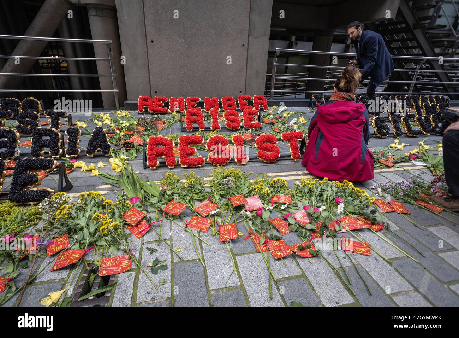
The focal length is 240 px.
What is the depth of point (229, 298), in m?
1.85
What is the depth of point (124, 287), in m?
1.90
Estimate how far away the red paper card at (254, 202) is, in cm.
287.3
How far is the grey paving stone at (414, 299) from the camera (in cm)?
188.3
